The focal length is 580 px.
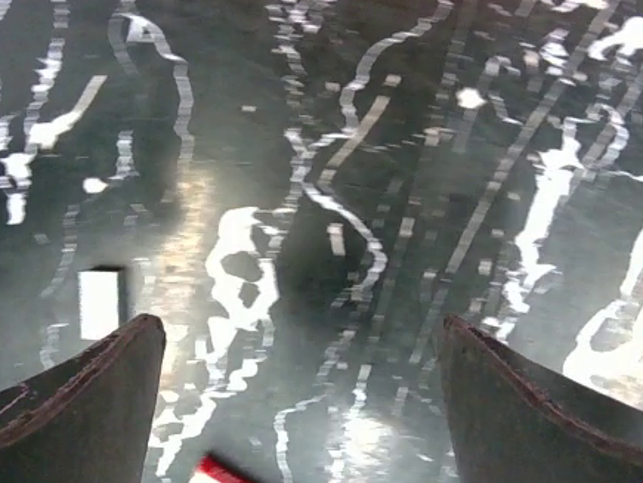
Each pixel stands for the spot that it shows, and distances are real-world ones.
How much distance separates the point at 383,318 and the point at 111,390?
0.116 meters

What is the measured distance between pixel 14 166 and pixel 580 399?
205 millimetres

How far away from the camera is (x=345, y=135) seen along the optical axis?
201 mm

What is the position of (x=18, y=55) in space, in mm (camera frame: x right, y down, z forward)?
(-111, -68, 209)

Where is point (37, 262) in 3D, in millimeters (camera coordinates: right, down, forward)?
(-108, 8, 216)

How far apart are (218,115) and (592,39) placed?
0.127 metres

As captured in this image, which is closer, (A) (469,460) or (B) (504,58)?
(A) (469,460)

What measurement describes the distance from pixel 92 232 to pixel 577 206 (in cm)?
17.2

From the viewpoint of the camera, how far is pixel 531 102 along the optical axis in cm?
19.4

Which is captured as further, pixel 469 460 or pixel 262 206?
pixel 262 206

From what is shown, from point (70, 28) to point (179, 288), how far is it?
10.1 cm

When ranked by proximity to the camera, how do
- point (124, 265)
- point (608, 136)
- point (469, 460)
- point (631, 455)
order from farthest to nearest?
point (124, 265) → point (608, 136) → point (469, 460) → point (631, 455)

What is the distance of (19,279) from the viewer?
0.218 m

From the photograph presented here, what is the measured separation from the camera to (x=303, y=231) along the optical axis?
0.206m

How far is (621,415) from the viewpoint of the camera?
84 mm

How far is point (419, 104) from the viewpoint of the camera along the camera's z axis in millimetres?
198

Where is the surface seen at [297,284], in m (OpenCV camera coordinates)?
(-0.009, 0.015, 0.208)

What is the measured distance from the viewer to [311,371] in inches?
8.28

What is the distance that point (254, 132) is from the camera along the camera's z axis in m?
0.204

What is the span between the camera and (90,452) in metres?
0.098

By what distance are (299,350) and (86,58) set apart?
130 millimetres

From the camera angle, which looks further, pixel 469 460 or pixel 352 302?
pixel 352 302

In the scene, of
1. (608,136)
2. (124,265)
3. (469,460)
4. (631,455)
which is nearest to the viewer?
(631,455)
